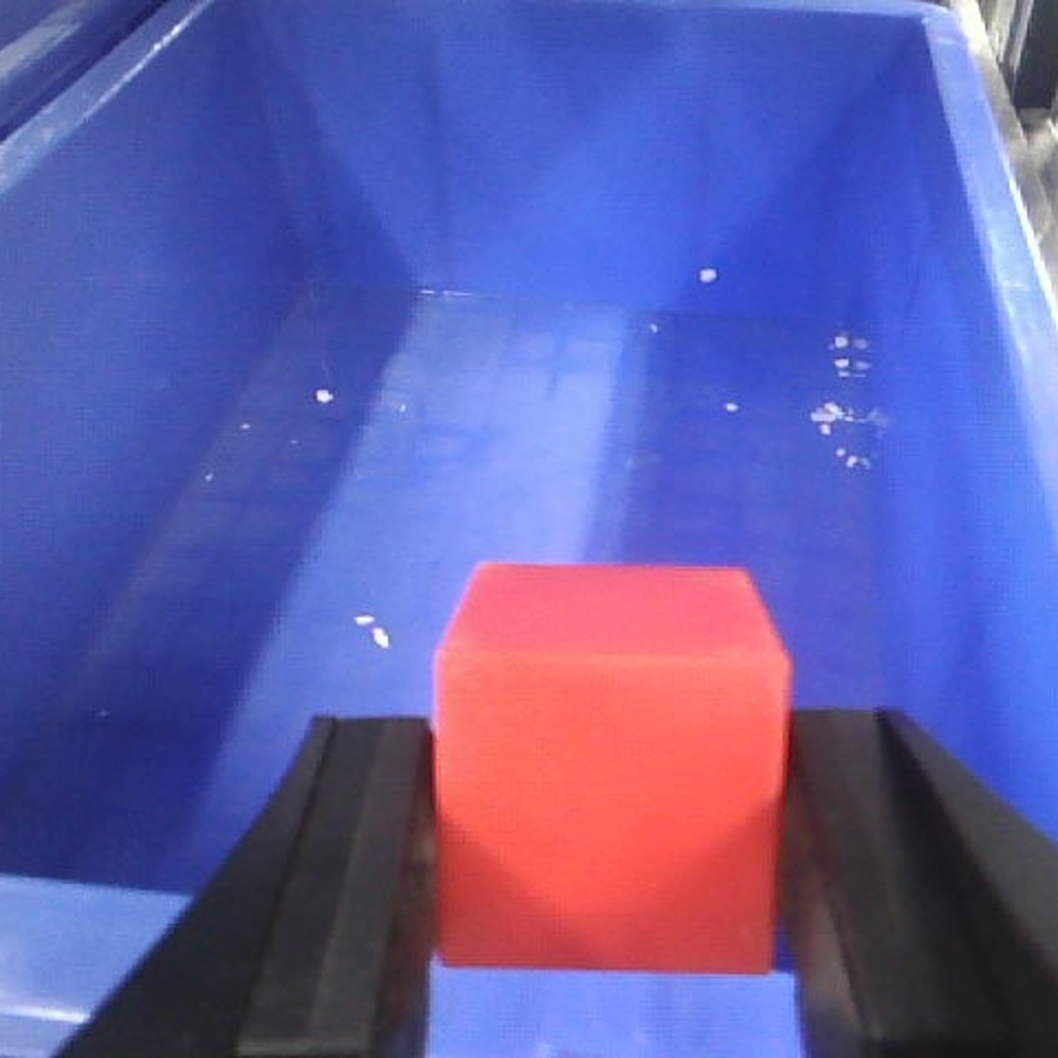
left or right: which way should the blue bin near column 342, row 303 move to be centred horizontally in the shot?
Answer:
right
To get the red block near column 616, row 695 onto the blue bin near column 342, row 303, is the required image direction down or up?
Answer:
up
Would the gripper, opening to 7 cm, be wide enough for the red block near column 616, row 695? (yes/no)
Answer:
Yes.
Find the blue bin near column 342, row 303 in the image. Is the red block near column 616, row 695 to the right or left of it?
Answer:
right
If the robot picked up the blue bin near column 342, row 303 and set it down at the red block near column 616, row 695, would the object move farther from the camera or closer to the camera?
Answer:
closer
